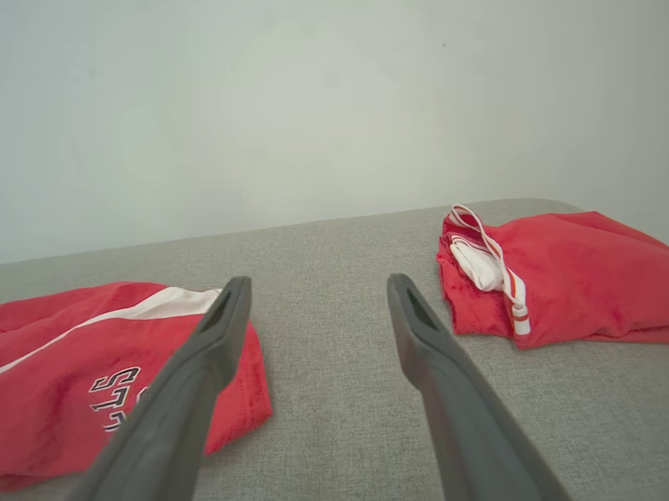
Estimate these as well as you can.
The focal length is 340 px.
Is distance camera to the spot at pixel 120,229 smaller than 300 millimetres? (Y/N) N
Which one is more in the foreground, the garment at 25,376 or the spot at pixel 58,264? garment at 25,376
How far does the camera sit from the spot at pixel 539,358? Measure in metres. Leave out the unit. 0.228
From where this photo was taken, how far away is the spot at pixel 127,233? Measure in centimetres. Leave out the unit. 69.0
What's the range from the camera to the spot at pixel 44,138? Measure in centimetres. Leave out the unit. 61.1
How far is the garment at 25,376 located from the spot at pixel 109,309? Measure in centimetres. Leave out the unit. 6.1
